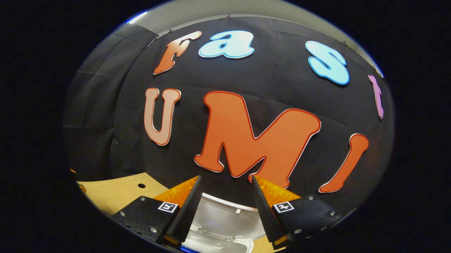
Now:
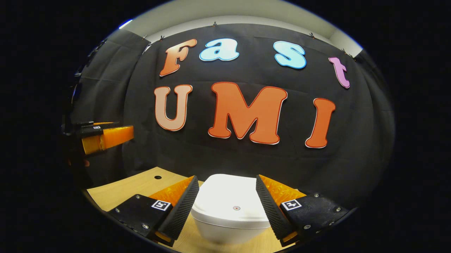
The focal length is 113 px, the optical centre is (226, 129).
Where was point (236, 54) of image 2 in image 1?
[250, 50]
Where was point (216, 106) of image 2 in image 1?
[207, 128]
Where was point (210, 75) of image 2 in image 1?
[207, 78]
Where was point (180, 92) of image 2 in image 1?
[167, 99]
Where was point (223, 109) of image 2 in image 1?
[216, 135]
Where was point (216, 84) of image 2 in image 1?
[212, 94]
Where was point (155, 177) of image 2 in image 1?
[139, 184]
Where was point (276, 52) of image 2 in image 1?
[310, 55]
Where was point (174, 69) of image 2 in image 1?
[168, 67]
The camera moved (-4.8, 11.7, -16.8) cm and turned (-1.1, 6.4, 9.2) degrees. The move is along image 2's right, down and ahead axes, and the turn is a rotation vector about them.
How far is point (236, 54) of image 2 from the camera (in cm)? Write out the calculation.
Match in image 1: (250, 50)
Lens distortion: too large to triangulate
Estimated depth: about 42.5 cm
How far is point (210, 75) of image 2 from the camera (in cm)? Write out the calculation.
Match in image 1: (207, 78)
Lens distortion: too large to triangulate
Estimated depth: about 47.4 cm
